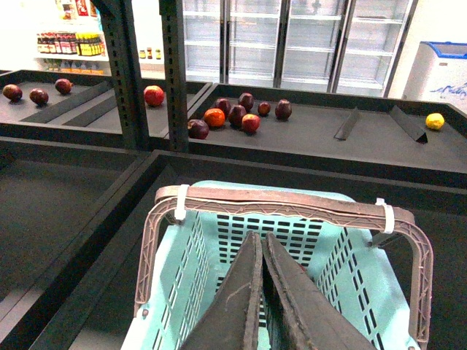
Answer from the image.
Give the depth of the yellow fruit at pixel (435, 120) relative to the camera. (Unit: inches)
51.5 in

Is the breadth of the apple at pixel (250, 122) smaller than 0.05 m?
nope

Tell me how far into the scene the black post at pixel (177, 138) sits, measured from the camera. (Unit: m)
0.883 m

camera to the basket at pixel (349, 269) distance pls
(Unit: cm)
44.0 cm

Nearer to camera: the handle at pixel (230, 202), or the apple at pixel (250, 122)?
the handle

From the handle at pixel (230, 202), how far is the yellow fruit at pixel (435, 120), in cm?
139.4 cm

